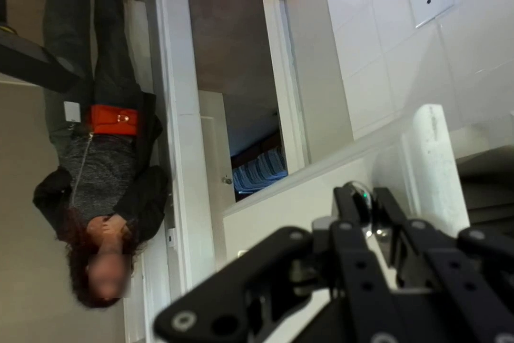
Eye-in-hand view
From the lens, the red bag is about 153 centimetres away.
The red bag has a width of 12 centimetres.
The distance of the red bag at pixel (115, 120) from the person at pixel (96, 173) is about 24 centimetres.
